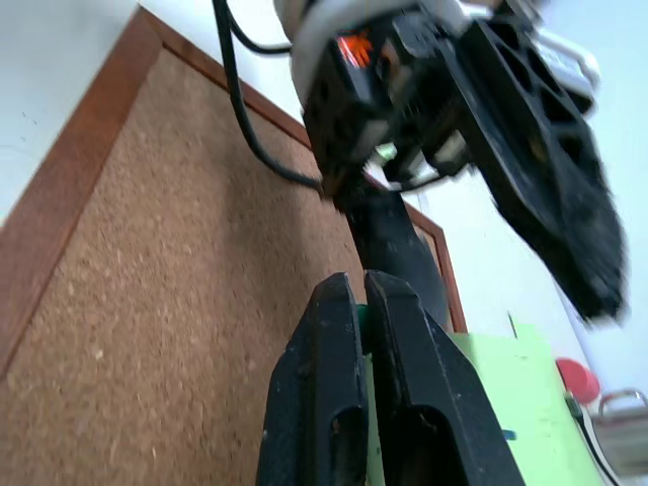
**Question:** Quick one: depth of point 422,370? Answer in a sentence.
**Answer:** It's roughly 0.064 meters from the lens.

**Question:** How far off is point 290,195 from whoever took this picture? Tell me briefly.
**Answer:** Looks like 0.226 meters.

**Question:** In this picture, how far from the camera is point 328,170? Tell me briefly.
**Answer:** 0.157 meters.

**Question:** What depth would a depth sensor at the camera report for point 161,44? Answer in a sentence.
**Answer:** Point 161,44 sits about 0.207 meters away.

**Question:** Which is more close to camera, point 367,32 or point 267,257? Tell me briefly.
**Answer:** Looks like point 367,32.

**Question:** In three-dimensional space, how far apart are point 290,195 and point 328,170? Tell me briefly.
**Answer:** Roughly 0.072 meters in a straight line.

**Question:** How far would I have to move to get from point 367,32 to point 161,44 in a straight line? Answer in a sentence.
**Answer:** I get 0.138 meters.

